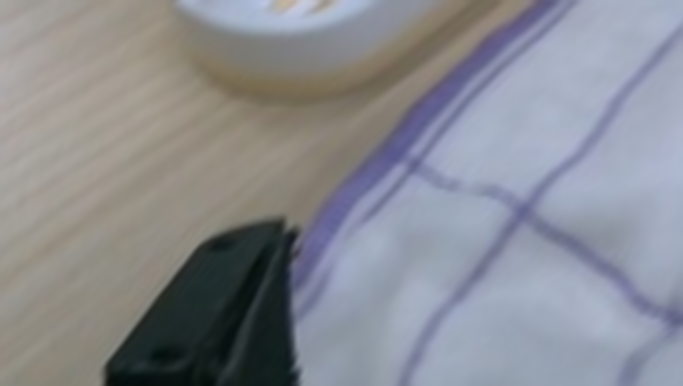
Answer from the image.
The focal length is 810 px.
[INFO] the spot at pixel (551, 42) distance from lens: 21.2 cm
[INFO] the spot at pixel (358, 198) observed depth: 19.1 cm
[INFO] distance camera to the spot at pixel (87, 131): 21.2 cm
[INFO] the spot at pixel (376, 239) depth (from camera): 18.5 cm
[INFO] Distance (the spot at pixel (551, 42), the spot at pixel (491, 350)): 9.0 cm
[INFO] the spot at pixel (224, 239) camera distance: 9.9 cm
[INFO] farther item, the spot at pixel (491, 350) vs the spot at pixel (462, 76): the spot at pixel (462, 76)
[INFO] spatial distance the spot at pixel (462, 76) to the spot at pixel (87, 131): 9.6 cm
